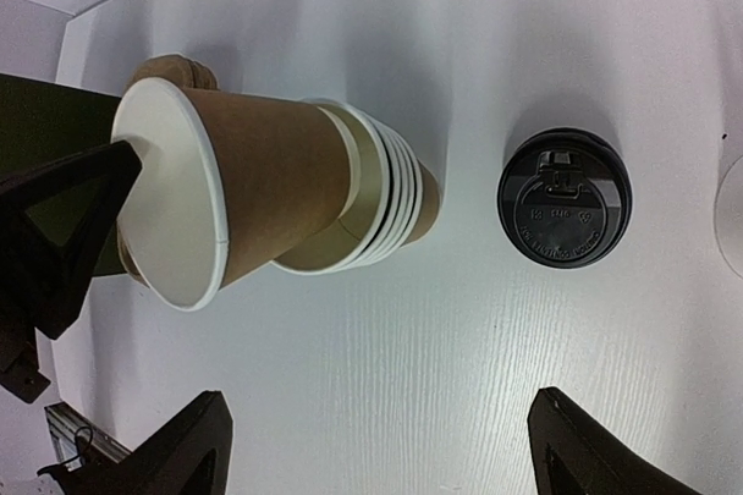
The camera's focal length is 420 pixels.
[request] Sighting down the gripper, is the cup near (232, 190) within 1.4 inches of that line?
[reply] nope
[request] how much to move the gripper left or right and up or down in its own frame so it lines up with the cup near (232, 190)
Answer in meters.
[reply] left 0.044 meters, up 0.037 meters
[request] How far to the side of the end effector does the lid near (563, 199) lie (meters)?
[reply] right 0.115 meters
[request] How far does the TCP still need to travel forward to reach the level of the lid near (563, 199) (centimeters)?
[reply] approx. 15.9 centimeters
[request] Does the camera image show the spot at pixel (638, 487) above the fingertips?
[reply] nope
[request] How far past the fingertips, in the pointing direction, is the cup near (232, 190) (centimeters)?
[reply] approx. 5.1 centimeters
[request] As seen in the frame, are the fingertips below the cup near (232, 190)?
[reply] yep
